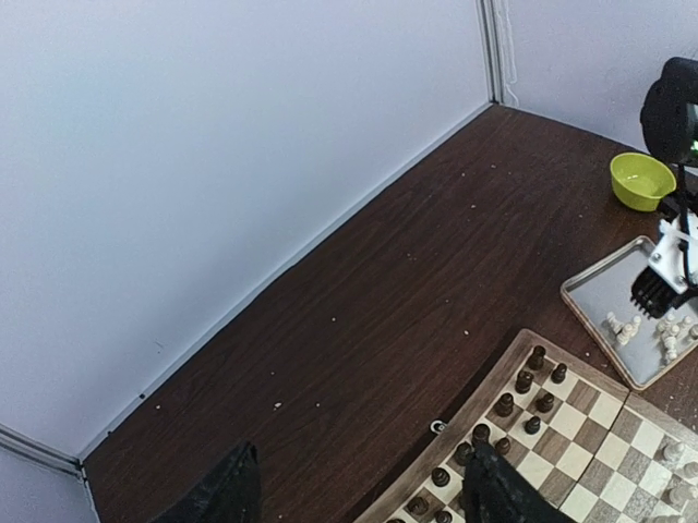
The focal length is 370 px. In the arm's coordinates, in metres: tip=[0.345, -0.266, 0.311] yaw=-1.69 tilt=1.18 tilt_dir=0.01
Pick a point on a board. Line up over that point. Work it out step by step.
Board: pixel (592, 460)
Spot straight below the gripper: (445, 517)
Error right in the image ≈ 0.152 m
Error up in the image ≈ 0.028 m
Image right, in the arm's axes = (cos(yaw), sin(yaw)) = (cos(-1.69), sin(-1.69)) = (-0.119, -0.993)
Image up, in the arm's axes = (-sin(yaw), cos(yaw)) = (0.993, -0.119)
Move = error right × image right + error up × image up = 0.152 × (-0.119, -0.993) + 0.028 × (0.993, -0.119) = (0.010, -0.154) m
Goal = tip + move = (0.345, -0.266) + (0.010, -0.154) = (0.355, -0.420) m
Distance to move = √(0.010² + (-0.154)²) = 0.154 m
Already lined up (within 0.02 m)? 0.154 ≥ 0.02, so no
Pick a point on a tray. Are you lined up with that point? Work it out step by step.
Tray: pixel (594, 293)
Spot straight below the gripper: (445, 517)
Error right in the image ≈ 0.224 m
Error up in the image ≈ 0.231 m
Image right, in the arm's axes = (cos(yaw), sin(yaw)) = (cos(-1.69), sin(-1.69)) = (-0.119, -0.993)
Image up, in the arm's axes = (-sin(yaw), cos(yaw)) = (0.993, -0.119)
Move = error right × image right + error up × image up = 0.224 × (-0.119, -0.993) + 0.231 × (0.993, -0.119) = (0.203, -0.250) m
Goal = tip + move = (0.345, -0.266) + (0.203, -0.250) = (0.548, -0.516) m
Distance to move = √(0.203² + (-0.250)²) = 0.322 m
Lined up (within 0.02 m)? 0.322 ≥ 0.02, so no
